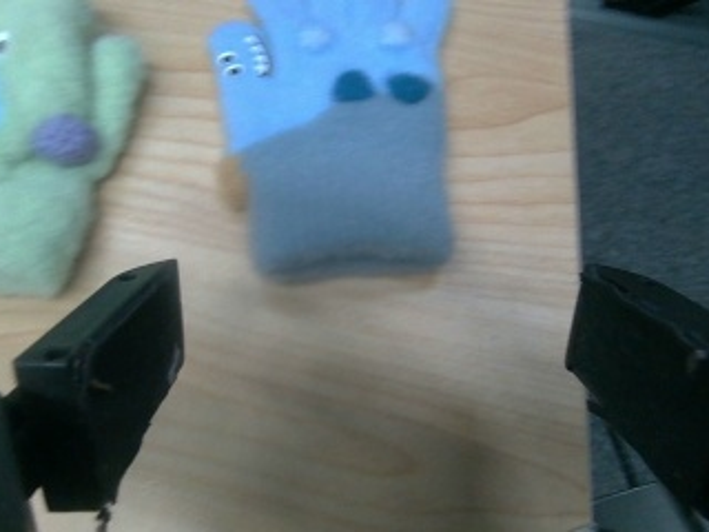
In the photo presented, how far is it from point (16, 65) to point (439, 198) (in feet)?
0.42

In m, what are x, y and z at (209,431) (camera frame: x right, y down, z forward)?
(-0.037, 0.042, 0.120)

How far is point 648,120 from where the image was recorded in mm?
962

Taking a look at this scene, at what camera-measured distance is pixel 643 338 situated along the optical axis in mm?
75

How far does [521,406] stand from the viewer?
127 mm

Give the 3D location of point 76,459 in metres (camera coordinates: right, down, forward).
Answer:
(-0.037, 0.026, 0.062)

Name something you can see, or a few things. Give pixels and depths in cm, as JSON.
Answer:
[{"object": "grey cuff", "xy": [346, 134], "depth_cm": 14.3}]

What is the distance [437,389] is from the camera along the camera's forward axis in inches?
5.02

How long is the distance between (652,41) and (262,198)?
1.23m

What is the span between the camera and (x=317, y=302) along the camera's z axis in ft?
0.45

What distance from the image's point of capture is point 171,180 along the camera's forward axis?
150 millimetres

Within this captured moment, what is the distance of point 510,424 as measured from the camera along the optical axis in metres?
0.12

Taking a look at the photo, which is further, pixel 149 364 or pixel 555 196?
pixel 555 196

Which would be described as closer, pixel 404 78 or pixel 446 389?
pixel 446 389

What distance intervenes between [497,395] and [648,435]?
0.05 metres

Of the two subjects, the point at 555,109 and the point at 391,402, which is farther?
the point at 555,109

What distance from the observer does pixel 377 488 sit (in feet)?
0.38

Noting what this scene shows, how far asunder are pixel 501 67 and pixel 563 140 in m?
0.04
